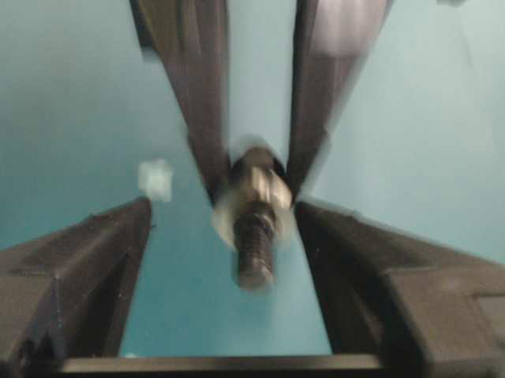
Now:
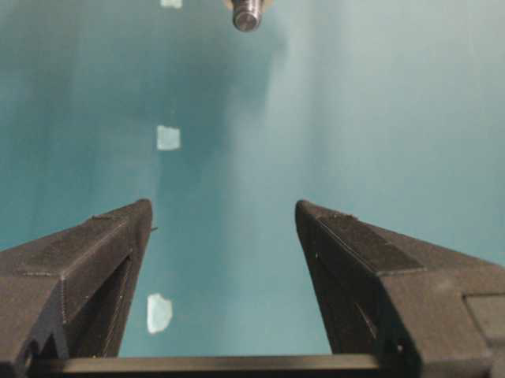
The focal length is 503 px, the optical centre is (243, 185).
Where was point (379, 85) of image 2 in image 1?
hidden
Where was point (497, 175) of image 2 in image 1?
out of view
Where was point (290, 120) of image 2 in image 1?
[299, 321]
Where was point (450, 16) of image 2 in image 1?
[485, 179]
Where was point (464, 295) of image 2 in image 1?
on the gripper
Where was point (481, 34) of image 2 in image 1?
out of view
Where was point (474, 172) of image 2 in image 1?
out of view
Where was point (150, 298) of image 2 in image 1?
out of view
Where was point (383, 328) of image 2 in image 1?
on the gripper
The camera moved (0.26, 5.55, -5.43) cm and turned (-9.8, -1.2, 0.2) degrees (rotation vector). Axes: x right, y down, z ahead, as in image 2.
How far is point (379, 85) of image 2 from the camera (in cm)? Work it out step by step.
Same point in image 1: hidden, so can't triangulate
Depth ≈ 28.1 cm
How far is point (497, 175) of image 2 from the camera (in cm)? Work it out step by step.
Same point in image 1: out of view, so can't triangulate
Depth ≈ 27.1 cm
